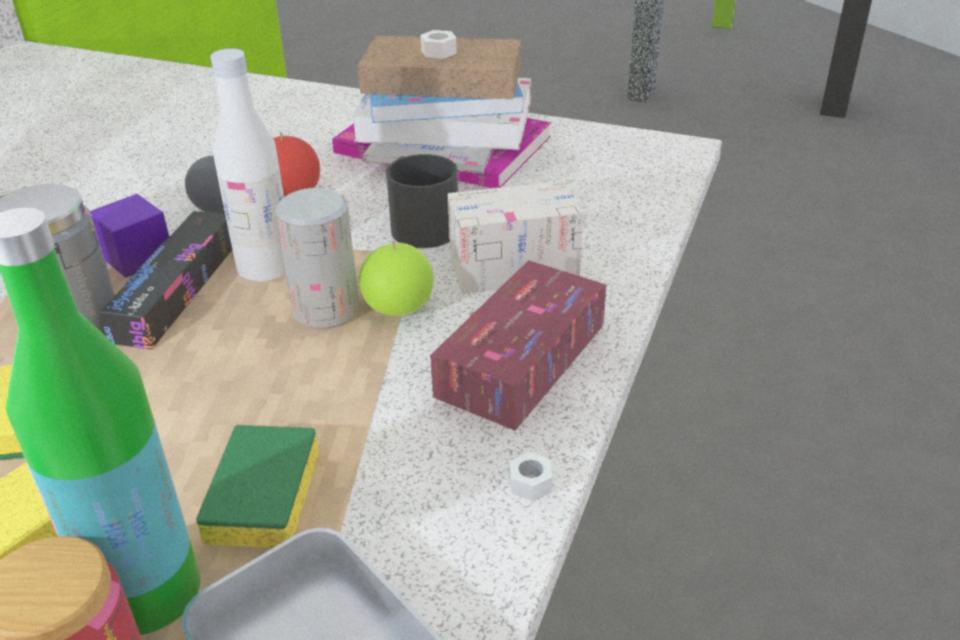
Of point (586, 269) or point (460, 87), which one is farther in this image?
point (460, 87)

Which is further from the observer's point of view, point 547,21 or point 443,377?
point 547,21

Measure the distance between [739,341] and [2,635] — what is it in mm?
1833

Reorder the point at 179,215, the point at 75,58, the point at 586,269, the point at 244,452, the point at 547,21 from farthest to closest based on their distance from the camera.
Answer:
the point at 547,21 > the point at 75,58 > the point at 179,215 > the point at 586,269 > the point at 244,452

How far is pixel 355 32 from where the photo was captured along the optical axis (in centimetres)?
379.4

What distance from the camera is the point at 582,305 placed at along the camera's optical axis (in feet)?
2.795

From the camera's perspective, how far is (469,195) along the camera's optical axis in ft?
3.143

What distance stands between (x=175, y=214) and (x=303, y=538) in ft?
1.840

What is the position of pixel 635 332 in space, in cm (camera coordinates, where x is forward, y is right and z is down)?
(90.0, 14.9, 1.2)

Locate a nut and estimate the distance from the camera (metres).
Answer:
(438,44), 1.133 metres

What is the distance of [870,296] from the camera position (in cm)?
226.6

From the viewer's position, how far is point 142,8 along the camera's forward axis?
181.8 cm

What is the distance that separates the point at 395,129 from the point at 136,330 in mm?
429

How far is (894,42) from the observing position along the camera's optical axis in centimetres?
361.0

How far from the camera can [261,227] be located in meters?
0.944

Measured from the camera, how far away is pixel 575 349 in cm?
85.9

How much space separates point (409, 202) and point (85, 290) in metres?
0.331

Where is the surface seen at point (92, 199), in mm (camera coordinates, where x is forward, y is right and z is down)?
(1128, -464, -144)
